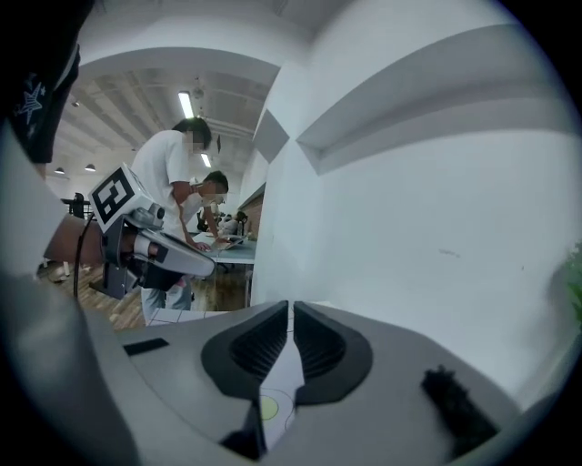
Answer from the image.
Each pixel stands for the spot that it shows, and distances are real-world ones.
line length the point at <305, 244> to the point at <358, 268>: 0.333 metres
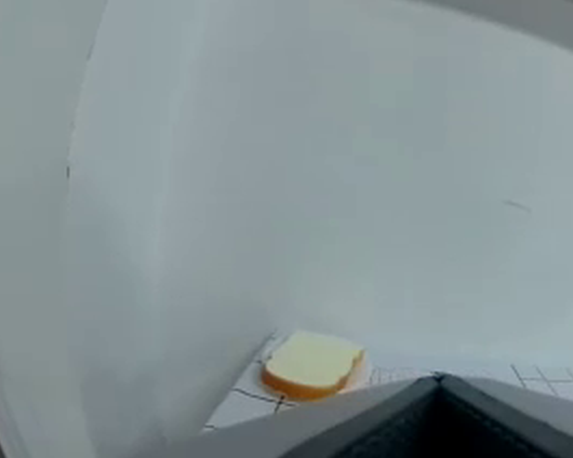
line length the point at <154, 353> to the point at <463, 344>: 0.562 metres
